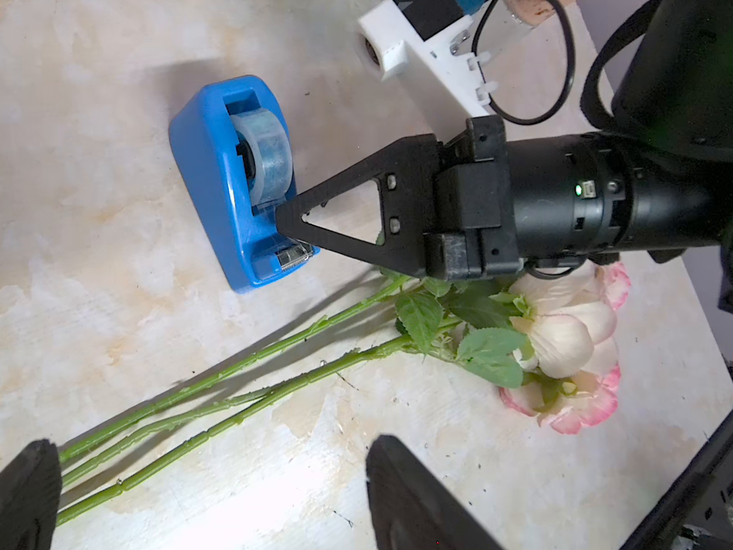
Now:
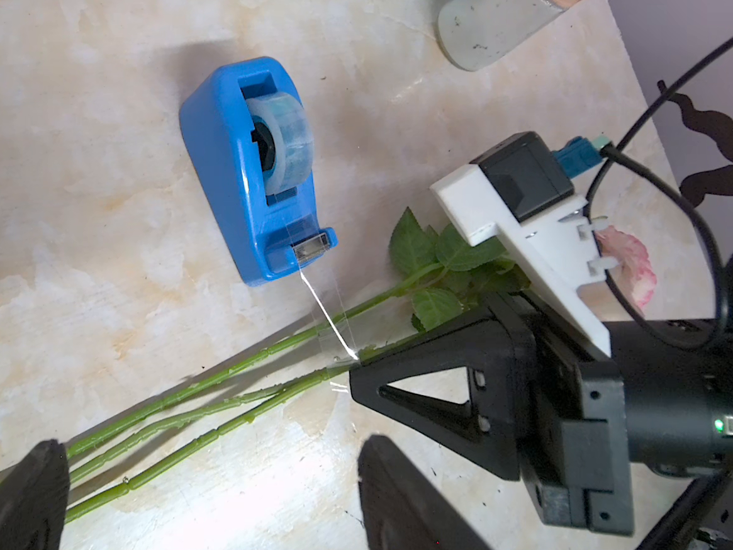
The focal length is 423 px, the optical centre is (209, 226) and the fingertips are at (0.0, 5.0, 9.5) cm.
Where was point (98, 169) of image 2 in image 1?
[91, 183]
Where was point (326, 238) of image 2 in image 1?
[309, 246]
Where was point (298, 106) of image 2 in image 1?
[278, 122]
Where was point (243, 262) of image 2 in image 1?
[230, 270]
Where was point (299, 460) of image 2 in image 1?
[288, 461]
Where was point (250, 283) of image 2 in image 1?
[238, 290]
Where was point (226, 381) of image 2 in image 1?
[216, 385]
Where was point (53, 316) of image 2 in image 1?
[48, 324]
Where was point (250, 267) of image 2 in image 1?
[237, 275]
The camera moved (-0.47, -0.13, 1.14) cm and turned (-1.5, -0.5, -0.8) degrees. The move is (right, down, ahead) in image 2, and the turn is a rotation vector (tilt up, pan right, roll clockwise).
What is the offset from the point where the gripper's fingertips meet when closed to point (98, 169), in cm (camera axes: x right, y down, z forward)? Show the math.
Same point in image 1: (91, 183)
Lens distortion: small
Without the rotation = (91, 183) rotated by (1.5, 0.5, 0.8) degrees = (95, 170)
Shift in x = 95 - 98 = -3 px, too small to triangulate
Depth ≈ 24.0 cm
Right of the camera ≈ -6.3 cm
Down from the camera ≈ -3.0 cm
Offset = (right, down, depth) - fingertips = (-6.3, -3.0, 24.0) - (0.0, 5.0, 9.5) = (-6.3, -8.0, 14.5) cm
Would the fingertips close on that exact spot? no
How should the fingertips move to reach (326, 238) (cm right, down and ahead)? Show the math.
Same point in image 1: (309, 246)
Lens distortion: small
Without the rotation = (309, 246) rotated by (1.5, 0.5, 0.8) degrees = (313, 236)
Shift in x = 313 - 326 = -13 px
Pixels from centre = 313 - 209 = 104 px
Depth = (focal length × move right - pixels from centre × move ahead) / shift = (423 × (-0.47) - 104 × 1.14) / (-13) = (-198.81 - 118.56) / (-13) = -317.37 / (-13) = 24.4 cm
Right of the camera = (x - centre x) × depth / focal length = (326 - 209) × 24.4 / 423 = 6.7 cm
Down from the camera = (y - centre y) × depth / focal length = (238 - 226) × 24.4 / 423 = 0.7 cm
Offset = (right, down, depth) - fingertips = (6.7, 0.7, 24.4) - (0.0, 5.0, 9.5) = (6.7, -4.3, 14.9) cm
Would the fingertips close on that exact spot? no
